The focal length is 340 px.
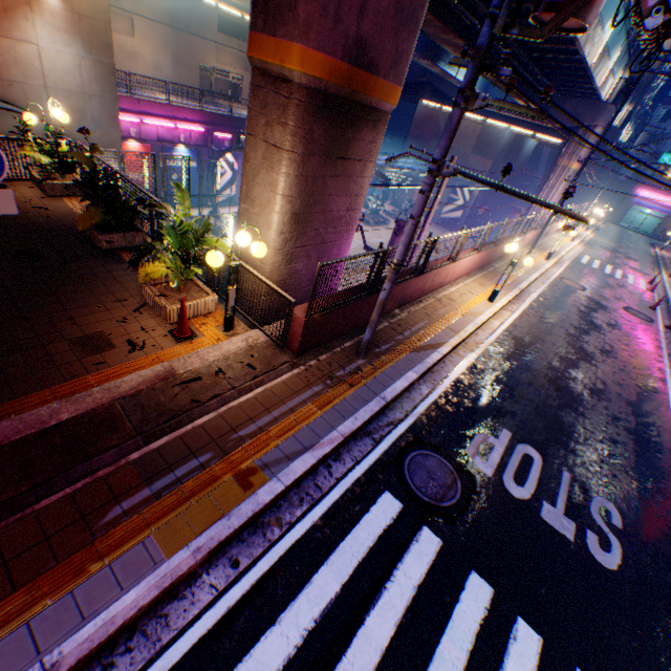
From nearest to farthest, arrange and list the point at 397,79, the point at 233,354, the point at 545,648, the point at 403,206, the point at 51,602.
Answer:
1. the point at 51,602
2. the point at 545,648
3. the point at 233,354
4. the point at 397,79
5. the point at 403,206

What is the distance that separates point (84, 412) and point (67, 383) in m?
0.71

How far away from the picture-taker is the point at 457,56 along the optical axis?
1766cm

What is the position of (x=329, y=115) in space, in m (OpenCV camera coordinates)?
(-0.11, -4.15, 6.34)

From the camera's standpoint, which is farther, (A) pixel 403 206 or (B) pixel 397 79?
(A) pixel 403 206

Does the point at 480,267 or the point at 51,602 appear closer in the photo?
the point at 51,602

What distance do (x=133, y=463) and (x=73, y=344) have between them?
8.51ft

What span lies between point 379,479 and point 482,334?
22.7 feet

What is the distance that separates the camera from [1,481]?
390 cm

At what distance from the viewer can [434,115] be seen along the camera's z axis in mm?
42406

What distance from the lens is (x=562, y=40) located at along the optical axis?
651 inches

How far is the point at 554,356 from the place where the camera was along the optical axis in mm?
10797

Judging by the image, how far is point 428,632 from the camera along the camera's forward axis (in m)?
4.09

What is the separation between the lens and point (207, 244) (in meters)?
6.51

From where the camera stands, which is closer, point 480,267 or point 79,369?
point 79,369

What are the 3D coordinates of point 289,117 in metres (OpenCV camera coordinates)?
(-0.81, -3.84, 5.93)

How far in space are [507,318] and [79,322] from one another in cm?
1264

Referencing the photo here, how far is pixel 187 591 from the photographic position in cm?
379

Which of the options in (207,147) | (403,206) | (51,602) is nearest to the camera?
(51,602)

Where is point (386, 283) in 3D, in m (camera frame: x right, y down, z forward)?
(1.00, -1.02, 6.62)

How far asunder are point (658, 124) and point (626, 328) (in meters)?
53.2

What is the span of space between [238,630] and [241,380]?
139 inches

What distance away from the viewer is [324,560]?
4422 millimetres
